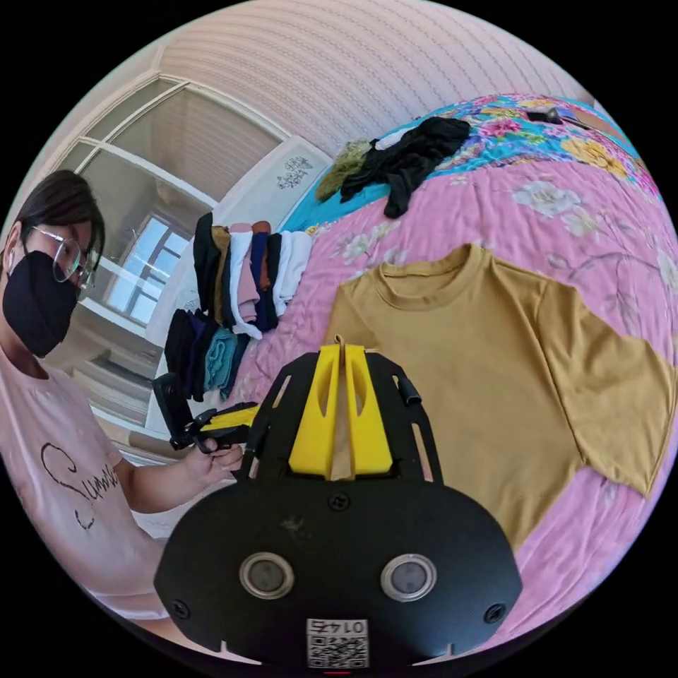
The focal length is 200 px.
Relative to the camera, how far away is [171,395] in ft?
0.658

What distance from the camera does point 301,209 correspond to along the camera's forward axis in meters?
1.152

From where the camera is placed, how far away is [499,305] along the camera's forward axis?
0.200 m

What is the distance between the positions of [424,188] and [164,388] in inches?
26.03

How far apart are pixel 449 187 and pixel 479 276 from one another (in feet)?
0.947

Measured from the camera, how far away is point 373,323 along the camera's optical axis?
1.149 feet

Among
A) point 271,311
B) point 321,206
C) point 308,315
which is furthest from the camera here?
point 321,206

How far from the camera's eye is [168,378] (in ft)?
0.661

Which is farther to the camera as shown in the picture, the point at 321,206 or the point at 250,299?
the point at 321,206

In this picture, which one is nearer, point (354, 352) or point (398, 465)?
point (398, 465)

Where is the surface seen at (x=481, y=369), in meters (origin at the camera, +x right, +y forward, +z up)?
(0.169, 0.198, -0.027)

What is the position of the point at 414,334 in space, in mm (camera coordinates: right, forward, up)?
(114, 287, 18)

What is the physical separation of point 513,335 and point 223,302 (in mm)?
695

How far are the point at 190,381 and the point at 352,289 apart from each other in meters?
0.733

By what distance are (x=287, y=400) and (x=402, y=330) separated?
10.19 inches

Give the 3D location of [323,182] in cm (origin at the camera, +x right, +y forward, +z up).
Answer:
(-9.2, 92.3, 95.6)

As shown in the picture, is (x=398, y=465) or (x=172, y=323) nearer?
(x=398, y=465)

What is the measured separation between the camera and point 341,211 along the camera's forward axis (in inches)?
27.24

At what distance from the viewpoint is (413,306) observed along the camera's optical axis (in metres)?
0.301

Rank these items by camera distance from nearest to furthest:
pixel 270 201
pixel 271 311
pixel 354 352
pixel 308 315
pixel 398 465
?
pixel 398 465 < pixel 354 352 < pixel 308 315 < pixel 271 311 < pixel 270 201

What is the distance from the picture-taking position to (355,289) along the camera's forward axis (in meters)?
0.404

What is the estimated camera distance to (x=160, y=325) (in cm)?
94.0

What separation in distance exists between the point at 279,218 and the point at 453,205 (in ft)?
4.360
